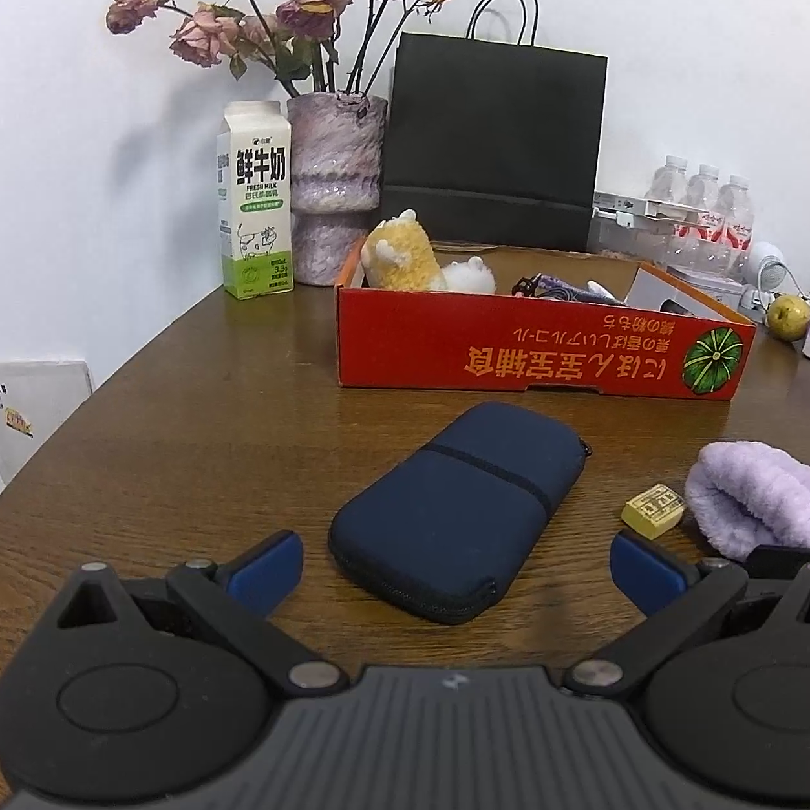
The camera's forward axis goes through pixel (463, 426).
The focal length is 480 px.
Give me the signed offset of the blue pouch from the camera along each of the axes x right, y up, z backward, in meters. Answer: (-0.007, -0.045, -0.173)
What is the camera-relative position of the green pumpkin, in meters, with the axes x right, y up, z backward? Answer: (0.202, 0.044, -0.343)
